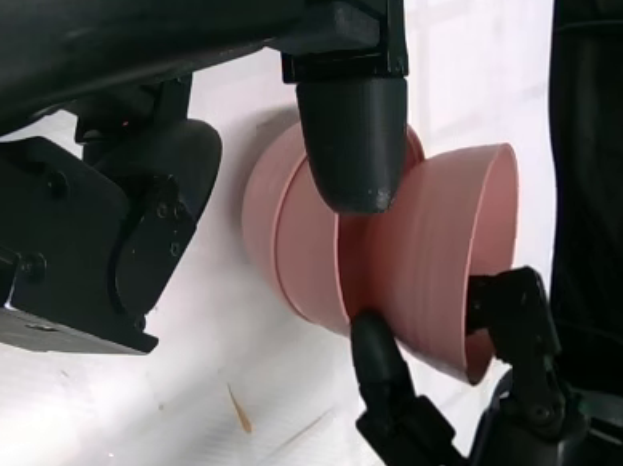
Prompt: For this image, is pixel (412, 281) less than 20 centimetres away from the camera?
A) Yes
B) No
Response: B)

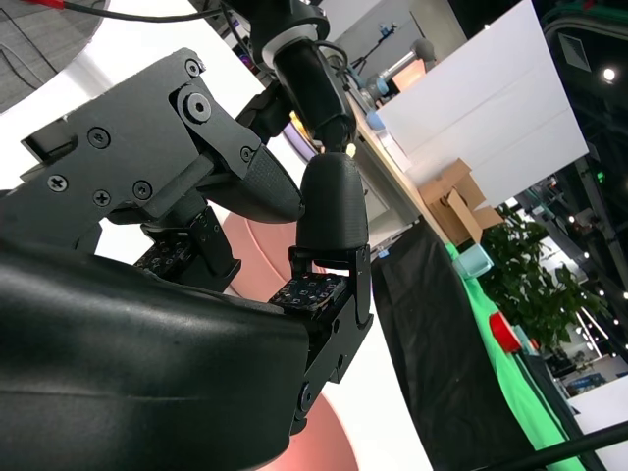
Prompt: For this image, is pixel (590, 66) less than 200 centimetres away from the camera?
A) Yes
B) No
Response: B)

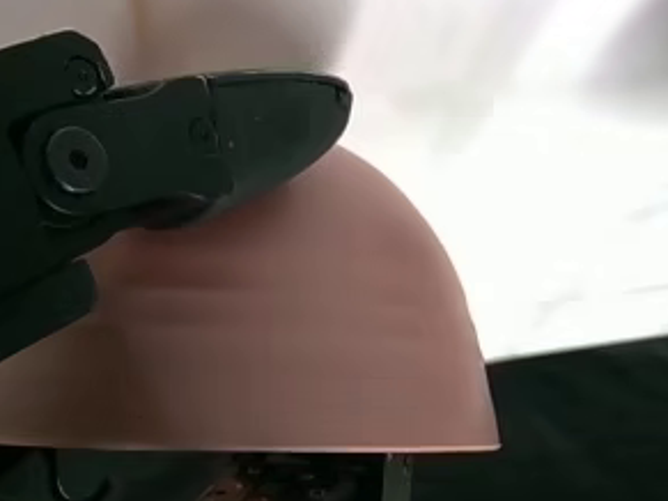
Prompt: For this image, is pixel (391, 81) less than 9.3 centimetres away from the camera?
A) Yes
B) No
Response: B)

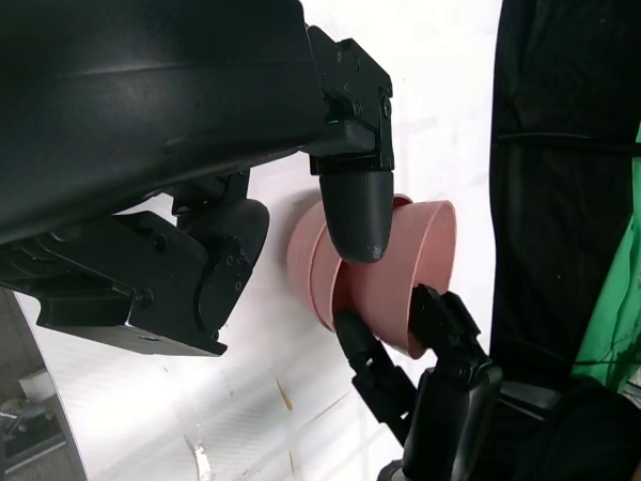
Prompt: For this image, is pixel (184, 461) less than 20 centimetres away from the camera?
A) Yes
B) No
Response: B)

